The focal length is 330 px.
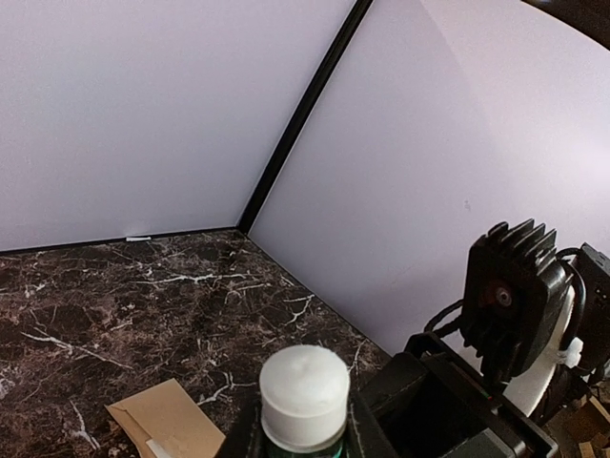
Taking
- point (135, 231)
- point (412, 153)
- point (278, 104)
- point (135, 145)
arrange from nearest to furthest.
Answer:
point (135, 145)
point (135, 231)
point (412, 153)
point (278, 104)

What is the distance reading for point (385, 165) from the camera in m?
0.786

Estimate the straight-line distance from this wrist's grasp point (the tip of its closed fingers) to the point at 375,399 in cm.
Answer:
4.6

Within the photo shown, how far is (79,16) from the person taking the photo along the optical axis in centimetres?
32.9

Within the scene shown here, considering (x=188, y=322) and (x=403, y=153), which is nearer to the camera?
(x=188, y=322)

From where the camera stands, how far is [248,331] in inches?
22.97

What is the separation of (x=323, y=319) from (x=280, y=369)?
69.9 centimetres

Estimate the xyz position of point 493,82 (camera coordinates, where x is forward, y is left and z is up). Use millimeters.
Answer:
(621, -462, 348)

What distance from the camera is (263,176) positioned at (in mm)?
949

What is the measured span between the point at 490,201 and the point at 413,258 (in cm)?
23.3

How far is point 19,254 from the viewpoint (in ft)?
1.371

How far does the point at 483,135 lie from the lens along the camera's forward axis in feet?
2.136

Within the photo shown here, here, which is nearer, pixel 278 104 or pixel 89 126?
pixel 89 126

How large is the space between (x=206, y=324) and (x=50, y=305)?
0.270m

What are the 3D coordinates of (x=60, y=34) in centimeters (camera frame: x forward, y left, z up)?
(32.4, 33.9, 28.0)

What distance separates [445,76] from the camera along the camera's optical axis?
681 millimetres

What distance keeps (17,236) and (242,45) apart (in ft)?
1.886

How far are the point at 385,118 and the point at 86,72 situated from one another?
670 millimetres

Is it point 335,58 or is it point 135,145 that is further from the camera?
point 335,58

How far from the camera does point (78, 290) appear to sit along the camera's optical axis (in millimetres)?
444

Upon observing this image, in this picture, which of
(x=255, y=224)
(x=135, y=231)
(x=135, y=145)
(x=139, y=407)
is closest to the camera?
(x=139, y=407)

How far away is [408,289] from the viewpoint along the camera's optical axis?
776mm

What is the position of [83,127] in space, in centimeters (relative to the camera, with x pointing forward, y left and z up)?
(44.6, 35.5, 17.1)

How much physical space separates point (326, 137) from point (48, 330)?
2.541ft

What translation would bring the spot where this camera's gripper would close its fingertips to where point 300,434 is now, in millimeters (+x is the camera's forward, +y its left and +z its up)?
(-28, 2, 8)

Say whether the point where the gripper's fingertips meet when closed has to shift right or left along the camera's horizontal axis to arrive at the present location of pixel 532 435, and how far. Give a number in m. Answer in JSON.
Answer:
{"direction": "right", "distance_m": 0.101}

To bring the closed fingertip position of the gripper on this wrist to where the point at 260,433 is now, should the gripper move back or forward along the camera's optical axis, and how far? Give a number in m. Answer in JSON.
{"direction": "back", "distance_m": 0.021}
